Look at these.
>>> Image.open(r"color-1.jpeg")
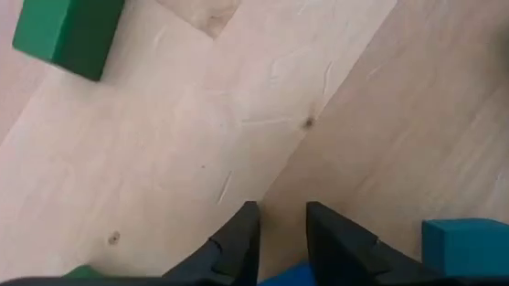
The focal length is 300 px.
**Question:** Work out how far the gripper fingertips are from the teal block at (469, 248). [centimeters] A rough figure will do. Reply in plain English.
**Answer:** From the end effector fingertips to the teal block at (469, 248) it is 6 centimeters.

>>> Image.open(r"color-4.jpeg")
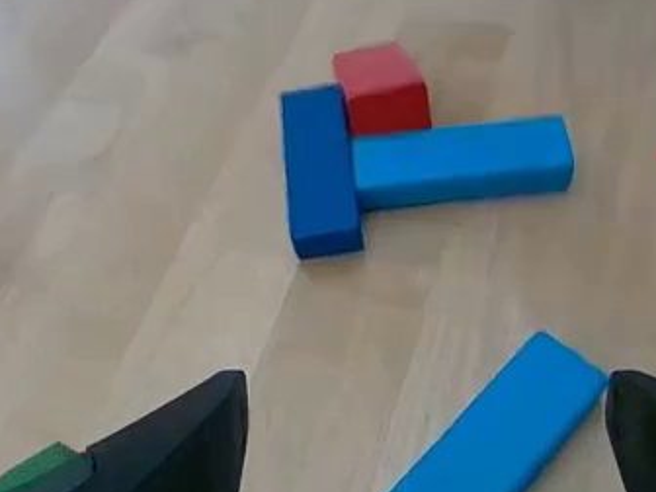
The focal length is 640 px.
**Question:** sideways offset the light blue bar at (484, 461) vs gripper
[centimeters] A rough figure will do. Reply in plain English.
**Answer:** Centering the tool tip on the light blue bar at (484, 461) calls for a sideways translation of 2 centimeters to the right.

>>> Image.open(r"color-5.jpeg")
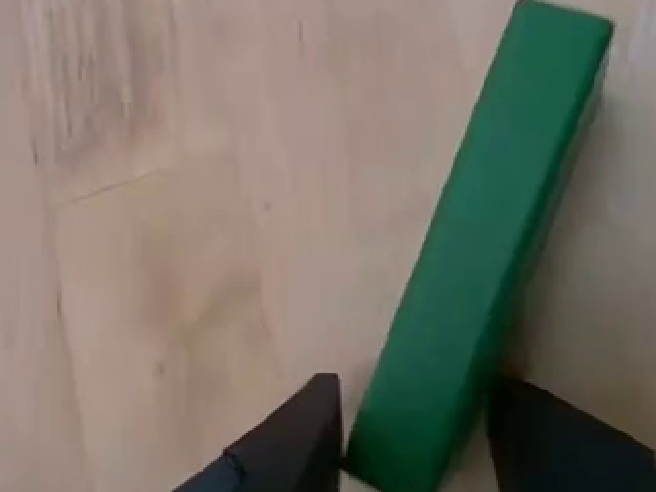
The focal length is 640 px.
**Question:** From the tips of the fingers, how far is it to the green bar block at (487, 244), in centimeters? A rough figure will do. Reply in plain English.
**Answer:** Right now, the green bar block at (487, 244) is 4 centimeters from the gripper tips.

